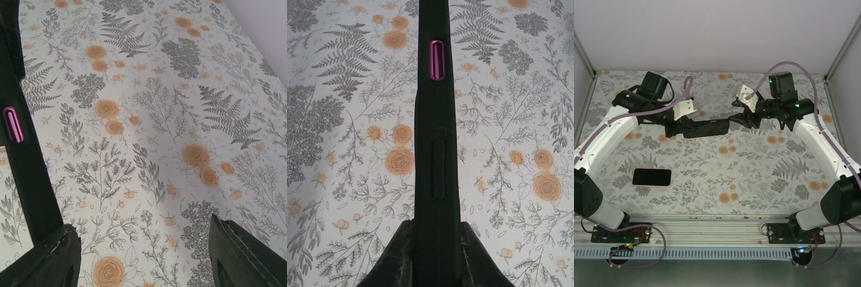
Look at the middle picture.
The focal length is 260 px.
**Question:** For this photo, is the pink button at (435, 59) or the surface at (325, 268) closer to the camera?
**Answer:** The pink button at (435, 59).

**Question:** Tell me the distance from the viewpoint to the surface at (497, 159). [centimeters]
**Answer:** 36.2 centimeters.

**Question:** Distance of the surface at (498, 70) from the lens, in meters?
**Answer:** 0.422 meters.

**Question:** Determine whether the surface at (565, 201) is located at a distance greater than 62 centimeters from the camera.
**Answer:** No.

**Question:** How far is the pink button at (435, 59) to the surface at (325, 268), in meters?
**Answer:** 0.297 meters.

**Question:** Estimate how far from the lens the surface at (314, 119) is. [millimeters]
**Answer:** 369 millimeters.

